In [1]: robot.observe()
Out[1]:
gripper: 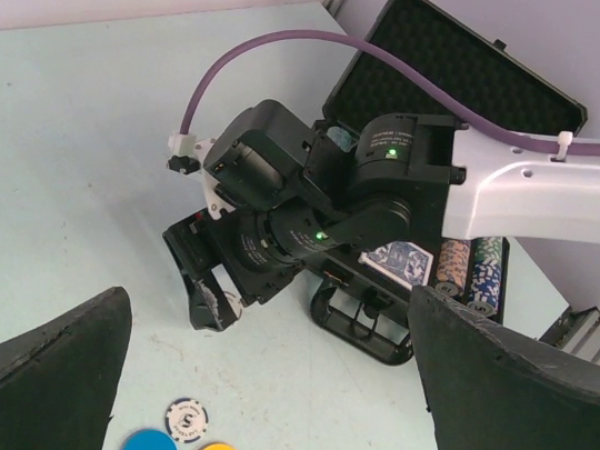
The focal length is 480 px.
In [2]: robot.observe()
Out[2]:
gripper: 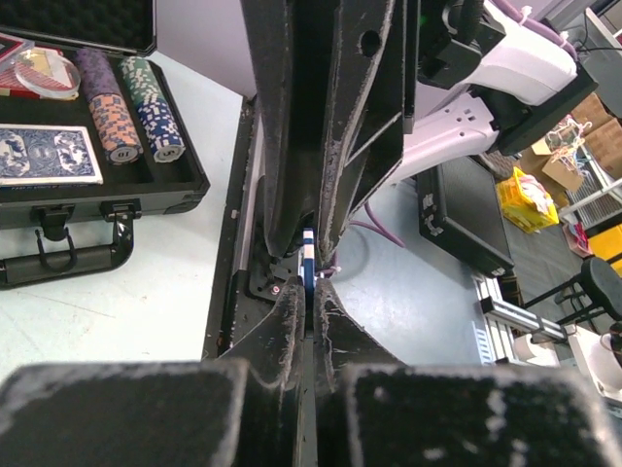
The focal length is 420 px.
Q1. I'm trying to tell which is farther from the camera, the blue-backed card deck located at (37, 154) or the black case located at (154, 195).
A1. the black case

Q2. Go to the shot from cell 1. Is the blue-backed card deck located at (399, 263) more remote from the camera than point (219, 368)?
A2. yes

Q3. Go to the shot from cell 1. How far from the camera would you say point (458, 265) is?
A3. 612 millimetres

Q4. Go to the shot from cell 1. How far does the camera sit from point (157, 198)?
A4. 549 millimetres

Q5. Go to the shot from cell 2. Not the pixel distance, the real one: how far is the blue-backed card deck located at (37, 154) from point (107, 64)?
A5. 155 millimetres

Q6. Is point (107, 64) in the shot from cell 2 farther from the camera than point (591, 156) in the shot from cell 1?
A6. yes

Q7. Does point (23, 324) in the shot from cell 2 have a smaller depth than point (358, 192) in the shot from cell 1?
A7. no

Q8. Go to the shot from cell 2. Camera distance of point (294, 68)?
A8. 157 millimetres

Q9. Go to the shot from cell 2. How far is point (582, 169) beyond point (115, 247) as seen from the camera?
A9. 3359 millimetres

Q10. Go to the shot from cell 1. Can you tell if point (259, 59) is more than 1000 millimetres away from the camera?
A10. no

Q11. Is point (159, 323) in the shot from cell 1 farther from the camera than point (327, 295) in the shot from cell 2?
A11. yes

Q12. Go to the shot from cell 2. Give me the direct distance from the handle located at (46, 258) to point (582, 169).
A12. 4406 millimetres

